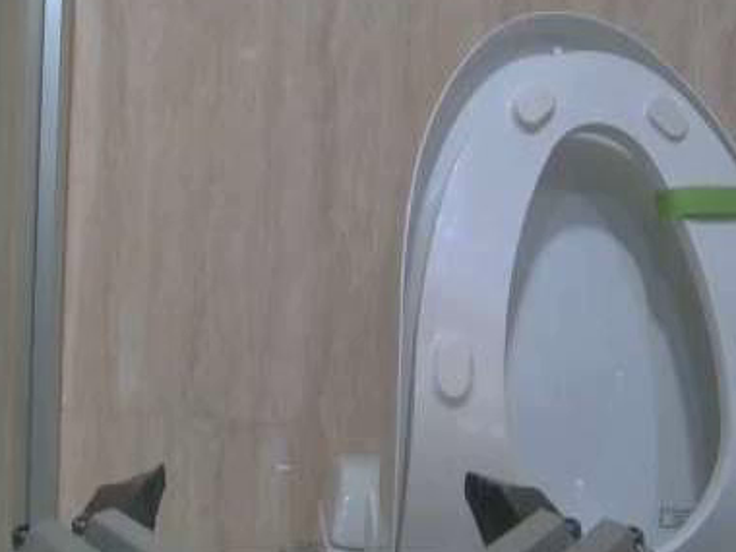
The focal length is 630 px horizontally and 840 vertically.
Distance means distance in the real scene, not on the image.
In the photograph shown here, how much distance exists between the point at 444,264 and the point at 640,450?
24.7 centimetres

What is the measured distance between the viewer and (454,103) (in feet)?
2.164

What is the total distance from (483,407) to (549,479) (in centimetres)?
13.0

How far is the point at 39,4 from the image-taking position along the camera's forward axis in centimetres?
77.6

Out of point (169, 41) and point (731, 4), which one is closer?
point (169, 41)

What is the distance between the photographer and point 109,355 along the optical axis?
0.824 m

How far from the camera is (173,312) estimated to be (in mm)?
845

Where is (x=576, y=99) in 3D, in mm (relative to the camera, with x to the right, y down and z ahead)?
(208, -135, 677)

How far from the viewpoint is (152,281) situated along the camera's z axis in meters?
0.840

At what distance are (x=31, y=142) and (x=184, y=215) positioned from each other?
20.8cm

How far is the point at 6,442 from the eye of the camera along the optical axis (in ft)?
2.483

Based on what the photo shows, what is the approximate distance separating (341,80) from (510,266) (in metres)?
0.399

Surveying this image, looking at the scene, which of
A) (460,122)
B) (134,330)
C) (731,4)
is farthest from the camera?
(731,4)

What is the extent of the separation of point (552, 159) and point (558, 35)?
0.385 ft

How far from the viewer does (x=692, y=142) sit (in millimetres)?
676

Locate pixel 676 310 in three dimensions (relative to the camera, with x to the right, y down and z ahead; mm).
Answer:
(303, 26, 667)

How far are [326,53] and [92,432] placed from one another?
512 mm

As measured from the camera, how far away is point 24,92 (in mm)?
763

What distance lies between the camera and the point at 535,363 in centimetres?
65.3

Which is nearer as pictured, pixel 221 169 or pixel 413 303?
pixel 413 303

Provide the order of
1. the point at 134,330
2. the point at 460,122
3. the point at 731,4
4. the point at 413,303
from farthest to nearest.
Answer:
the point at 731,4
the point at 134,330
the point at 460,122
the point at 413,303

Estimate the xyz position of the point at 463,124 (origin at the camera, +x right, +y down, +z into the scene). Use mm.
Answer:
(93, -114, 655)

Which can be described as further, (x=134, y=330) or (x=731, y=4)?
(x=731, y=4)
